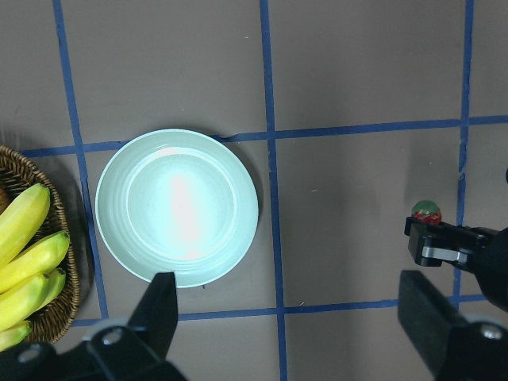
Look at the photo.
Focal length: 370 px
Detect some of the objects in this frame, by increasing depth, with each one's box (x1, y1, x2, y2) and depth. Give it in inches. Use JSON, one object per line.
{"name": "yellow banana", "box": [0, 183, 50, 267], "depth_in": 15.9}
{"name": "yellow banana", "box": [0, 273, 49, 331], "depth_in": 16.3}
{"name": "yellow banana", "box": [0, 231, 70, 294], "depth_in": 16.3}
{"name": "yellow banana", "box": [37, 267, 66, 310], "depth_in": 17.2}
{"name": "yellow banana", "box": [0, 321, 32, 352], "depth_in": 17.3}
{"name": "brown round fruit", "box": [0, 187, 10, 214], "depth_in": 17.3}
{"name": "wicker basket", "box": [0, 144, 80, 343], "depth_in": 17.6}
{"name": "light green plate", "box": [95, 129, 258, 287], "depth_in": 18.3}

